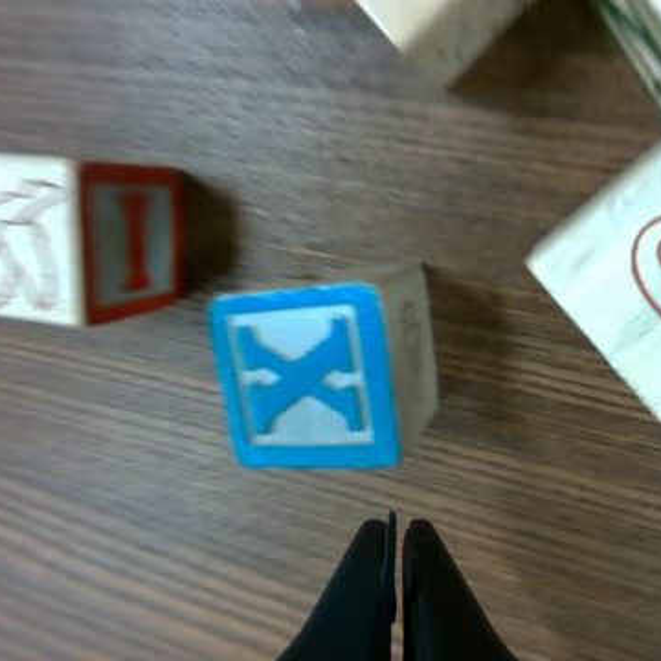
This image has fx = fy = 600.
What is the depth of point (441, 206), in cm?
11.4
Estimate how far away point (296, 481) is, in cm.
13.5
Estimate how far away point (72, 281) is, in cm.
10.5
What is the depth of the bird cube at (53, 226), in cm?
10.7
